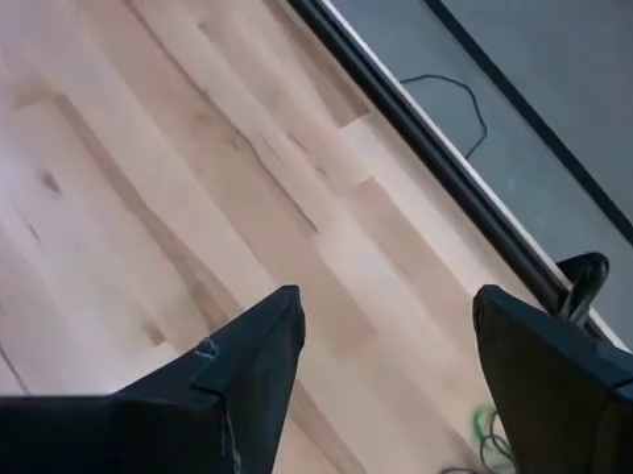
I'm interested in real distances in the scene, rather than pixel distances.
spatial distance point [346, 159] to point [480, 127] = 128.7 cm
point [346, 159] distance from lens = 39.8 cm
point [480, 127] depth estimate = 150.6 cm
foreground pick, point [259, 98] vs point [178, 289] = point [178, 289]
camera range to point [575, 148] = 154.4 cm
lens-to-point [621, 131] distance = 160.9 cm
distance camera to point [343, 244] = 37.0 cm
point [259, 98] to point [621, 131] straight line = 178.1 cm
